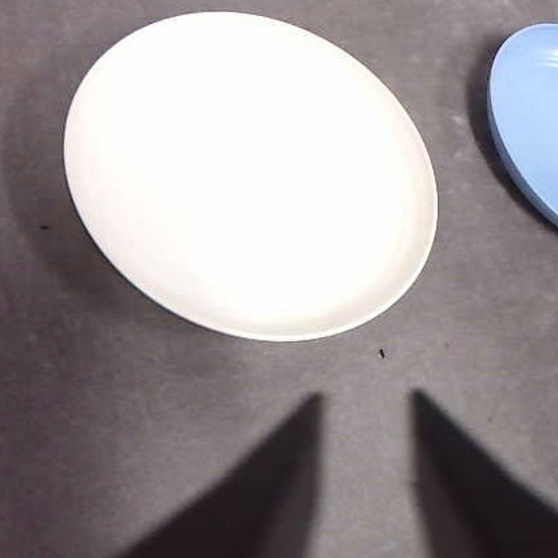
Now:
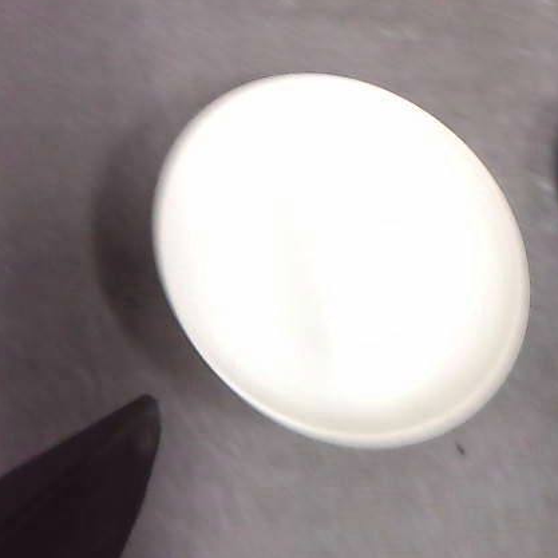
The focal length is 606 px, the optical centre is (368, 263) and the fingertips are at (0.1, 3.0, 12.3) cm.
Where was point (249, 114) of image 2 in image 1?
[158, 47]
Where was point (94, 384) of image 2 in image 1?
[8, 302]
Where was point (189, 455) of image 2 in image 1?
[109, 365]
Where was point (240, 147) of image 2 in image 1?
[151, 79]
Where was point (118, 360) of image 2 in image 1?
[32, 280]
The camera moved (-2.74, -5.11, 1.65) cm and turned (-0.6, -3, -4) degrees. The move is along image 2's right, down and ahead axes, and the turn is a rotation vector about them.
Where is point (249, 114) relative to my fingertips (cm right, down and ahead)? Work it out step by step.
Same point in image 1: (158, 47)
Lens distortion: small
Without the rotation = (158, 47) rotated by (0.6, 3, 4) degrees = (208, 30)
Shift in y = 30 - 114 = -84 px
Pixels from centre = 30 - 263 = -233 px
Depth = (focal length * move down - pixels from centre * move ahead) / shift = (606 * (-5.11) - (-233) * 1.65) / (-84) = (-3096.66 - (-384.45)) / (-84) = -2712.21 / (-84) = 32.3 cm
Right of the camera = (x - centre x) * depth / focal length = (249 - 368) * 32.3 / 606 = -6.3 cm
Down from the camera = (y - centre y) * depth / focal length = (114 - 263) * 32.3 / 606 = -7.9 cm
Offset = (right, down, depth) - fingertips = (-6.3, -7.9, 32.3) - (0.1, 3.0, 12.3) = (-6.4, -10.9, 20.0) cm
Between the fingers? no
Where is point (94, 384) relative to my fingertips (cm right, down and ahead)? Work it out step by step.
Same point in image 1: (8, 302)
Lens distortion: small
Without the rotation = (8, 302) rotated by (0.6, 3, 4) degrees = (48, 271)
Shift in y = 271 - 384 = -113 px
Pixels from centre = 271 - 263 = 8 px
Depth = (focal length * move down - pixels from centre * move ahead) / shift = (606 * (-5.11) - 8 * 1.65) / (-113) = (-3096.66 - 13.2) / (-113) = -3109.86 / (-113) = 27.5 cm
Right of the camera = (x - centre x) * depth / focal length = (94 - 368) * 27.5 / 606 = -12.4 cm
Down from the camera = (y - centre y) * depth / focal length = (384 - 263) * 27.5 / 606 = 5.5 cm
Offset = (right, down, depth) - fingertips = (-12.4, 5.5, 27.5) - (0.1, 3.0, 12.3) = (-12.5, 2.5, 15.2) cm
Between the fingers? no
